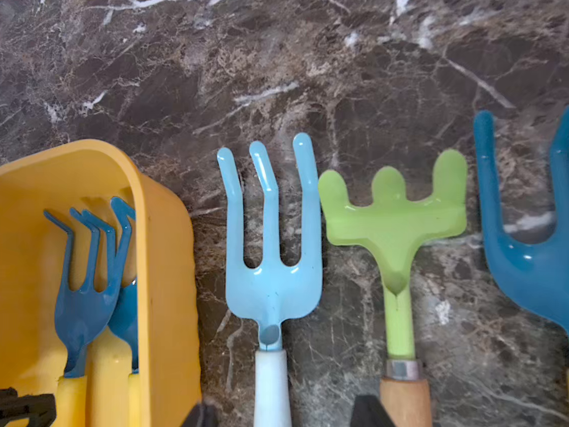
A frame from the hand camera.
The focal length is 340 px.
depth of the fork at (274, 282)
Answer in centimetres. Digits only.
20.2
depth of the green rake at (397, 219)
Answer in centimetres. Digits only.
18.7
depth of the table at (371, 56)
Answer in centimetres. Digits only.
21.8
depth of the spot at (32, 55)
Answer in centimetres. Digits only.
33.4
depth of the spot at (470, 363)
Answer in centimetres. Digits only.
17.3
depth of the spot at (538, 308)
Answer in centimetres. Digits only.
15.9
